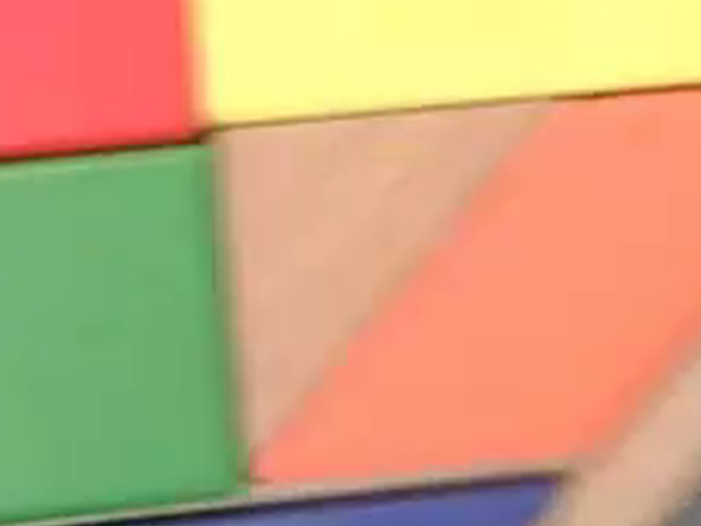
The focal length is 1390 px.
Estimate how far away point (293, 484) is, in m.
0.146
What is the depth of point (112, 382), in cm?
14.2
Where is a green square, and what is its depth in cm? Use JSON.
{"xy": [47, 321], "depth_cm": 14.1}
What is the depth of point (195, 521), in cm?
14.8
